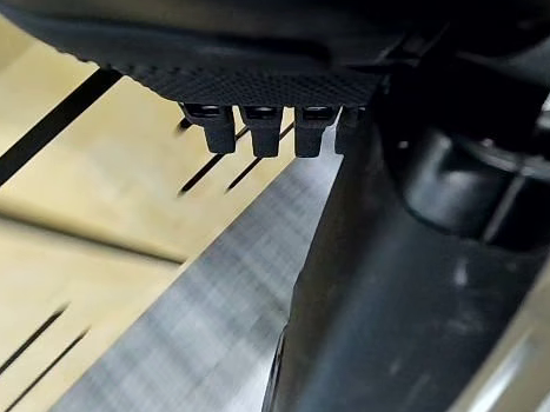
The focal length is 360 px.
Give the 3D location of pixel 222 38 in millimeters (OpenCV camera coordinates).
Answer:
(-8, -26, 54)

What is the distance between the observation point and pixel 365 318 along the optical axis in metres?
0.065

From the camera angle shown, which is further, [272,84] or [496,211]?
[272,84]

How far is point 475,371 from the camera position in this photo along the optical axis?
67 millimetres

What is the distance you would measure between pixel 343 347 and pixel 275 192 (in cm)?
61.8

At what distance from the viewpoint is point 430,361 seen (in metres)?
0.067

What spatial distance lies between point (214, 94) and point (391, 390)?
0.248ft

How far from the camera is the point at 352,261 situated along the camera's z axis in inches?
2.44

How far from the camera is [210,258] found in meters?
0.678

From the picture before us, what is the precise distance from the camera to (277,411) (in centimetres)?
10.1

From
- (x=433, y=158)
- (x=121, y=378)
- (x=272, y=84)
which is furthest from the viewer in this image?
(x=121, y=378)

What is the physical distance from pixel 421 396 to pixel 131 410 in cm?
71.4

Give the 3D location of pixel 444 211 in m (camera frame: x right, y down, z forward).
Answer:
(0.023, 0.001, 0.048)

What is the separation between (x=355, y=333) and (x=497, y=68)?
51 millimetres

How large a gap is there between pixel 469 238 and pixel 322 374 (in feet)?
0.158

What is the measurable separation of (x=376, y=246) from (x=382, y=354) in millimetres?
26

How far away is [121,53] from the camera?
63mm

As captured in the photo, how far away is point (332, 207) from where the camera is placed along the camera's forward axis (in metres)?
0.068

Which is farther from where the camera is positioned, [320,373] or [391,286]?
[320,373]

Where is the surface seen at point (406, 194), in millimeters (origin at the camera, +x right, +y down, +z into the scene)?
(19, -2, 50)

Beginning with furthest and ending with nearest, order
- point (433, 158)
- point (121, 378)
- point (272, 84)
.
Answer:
point (121, 378)
point (272, 84)
point (433, 158)

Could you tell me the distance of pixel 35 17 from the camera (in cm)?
5.6

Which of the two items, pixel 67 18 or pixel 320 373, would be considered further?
pixel 320 373
